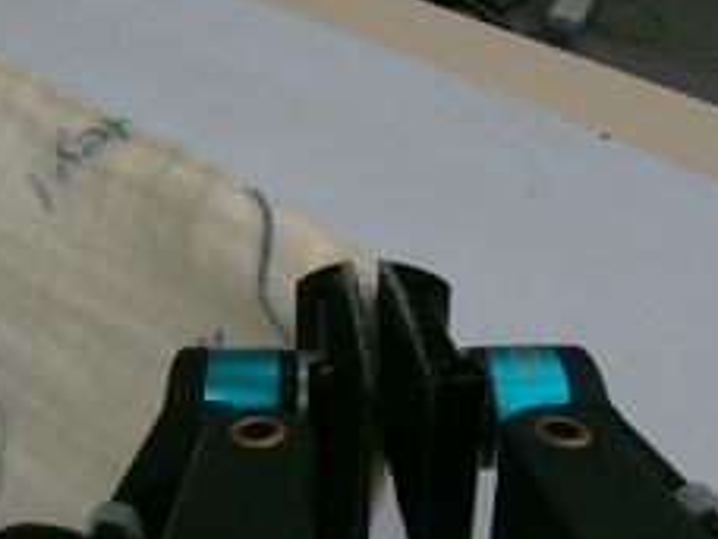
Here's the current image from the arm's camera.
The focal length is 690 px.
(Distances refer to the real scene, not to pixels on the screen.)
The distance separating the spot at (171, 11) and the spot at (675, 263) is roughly 22.0 cm.
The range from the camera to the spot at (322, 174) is 23.4 cm.
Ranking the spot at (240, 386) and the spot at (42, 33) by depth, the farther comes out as the spot at (42, 33).
